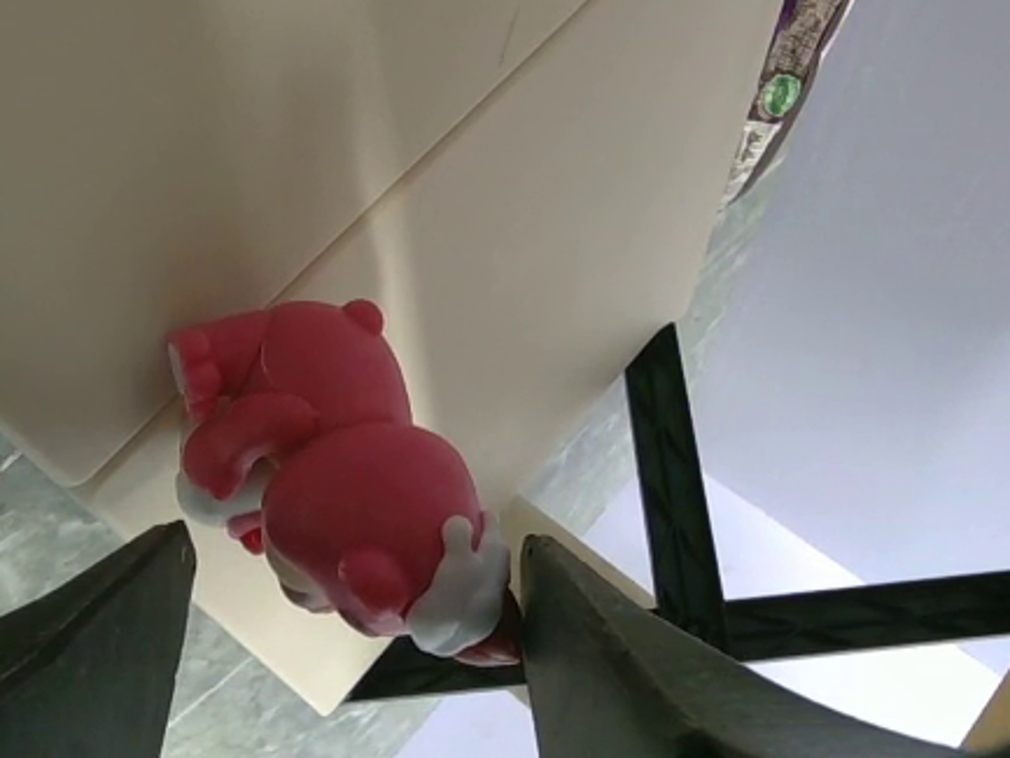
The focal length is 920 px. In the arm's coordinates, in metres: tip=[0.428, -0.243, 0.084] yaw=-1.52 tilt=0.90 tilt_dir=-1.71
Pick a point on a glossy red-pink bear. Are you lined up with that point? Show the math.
Glossy red-pink bear: at (306, 455)
Going straight down, the gripper lands at: (352, 545)
Gap right in the image ~ 0.001 m
Gap up in the image ~ 0.020 m
Image right, in the arm's axes = (cos(yaw), sin(yaw)) = (cos(-1.52), sin(-1.52)) = (0.051, -0.999)
Image up, in the arm's axes = (-sin(yaw), cos(yaw)) = (0.999, 0.051)
Move = gap right * image right + gap up * image up = 0.001 * (0.051, -0.999) + 0.020 * (0.999, 0.051) = (0.020, 0.000) m
New position = tip + move = (0.428, -0.243) + (0.020, 0.000) = (0.448, -0.243) m
Distance to move = sqrt(0.020**2 + 0.000**2) = 0.02000 m
Lined up (within 0.02 m)? 0.02000 >= 0.02, so no
